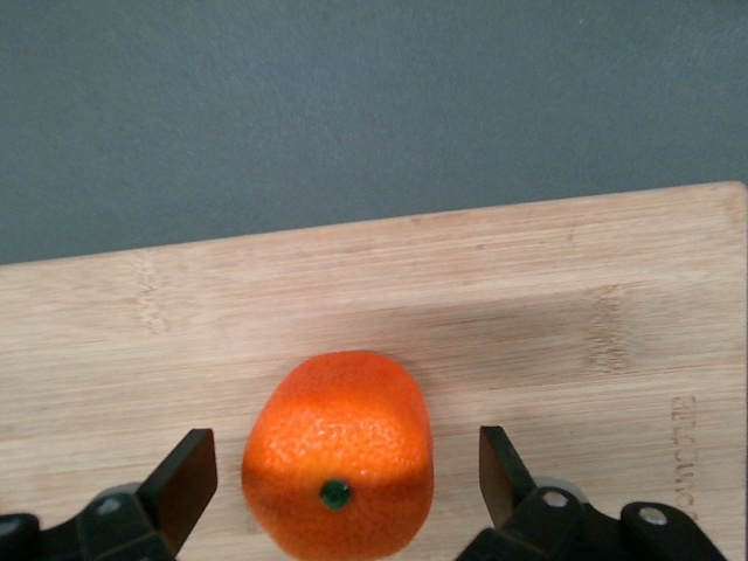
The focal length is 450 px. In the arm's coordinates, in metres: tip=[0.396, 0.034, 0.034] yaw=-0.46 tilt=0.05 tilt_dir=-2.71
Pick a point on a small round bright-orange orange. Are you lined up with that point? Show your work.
Small round bright-orange orange: at (337, 455)
Where the gripper would land: (349, 456)
Gap right in the picture ≈ -0.001 m
Gap up in the picture ≈ 0.015 m
Picture right, in the arm's axes = (cos(yaw), sin(yaw)) = (cos(-0.46), sin(-0.46)) = (0.896, -0.444)
Picture up, in the arm's axes = (-sin(yaw), cos(yaw)) = (0.444, 0.896)
Move = gap right × picture right + gap up × picture up = -0.001 × (0.896, -0.444) + 0.015 × (0.444, 0.896) = (0.006, 0.014) m
New position = tip + move = (0.396, 0.034) + (0.006, 0.014) = (0.402, 0.048) m
Distance to move = √(0.006² + 0.014²) = 0.015 m
Lined up (within 0.02 m)? 0.015 < 0.02, so yes
